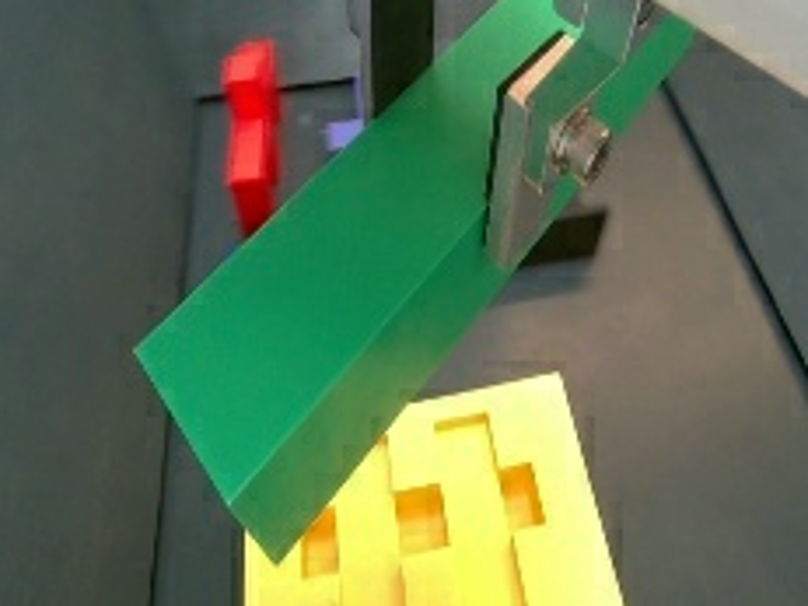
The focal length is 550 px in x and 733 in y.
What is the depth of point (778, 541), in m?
0.40
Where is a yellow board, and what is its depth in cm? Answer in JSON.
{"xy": [463, 572], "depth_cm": 34.9}
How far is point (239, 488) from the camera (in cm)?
11.0
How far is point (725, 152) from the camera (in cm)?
58.4
